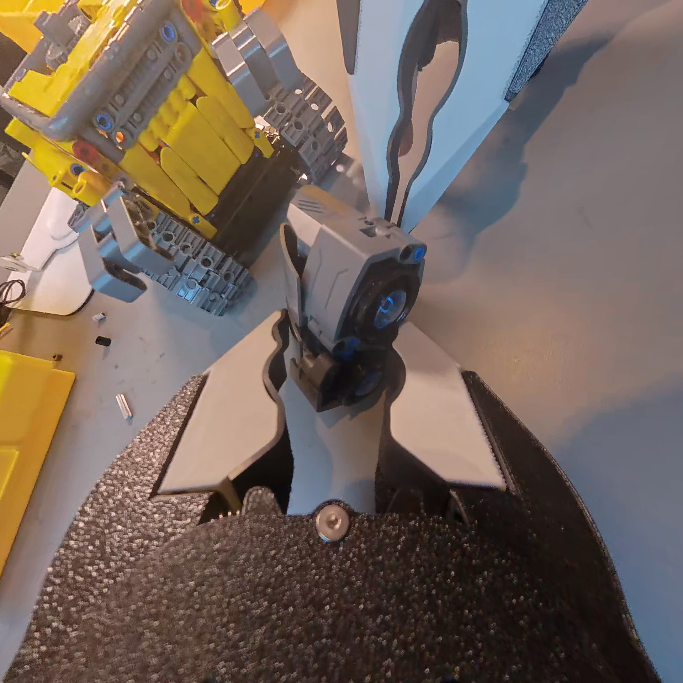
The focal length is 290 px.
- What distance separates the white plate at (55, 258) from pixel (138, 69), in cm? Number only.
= 29.1
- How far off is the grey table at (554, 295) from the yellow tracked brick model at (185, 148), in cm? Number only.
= 20.3
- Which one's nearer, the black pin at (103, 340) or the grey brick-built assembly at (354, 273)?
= grey brick-built assembly
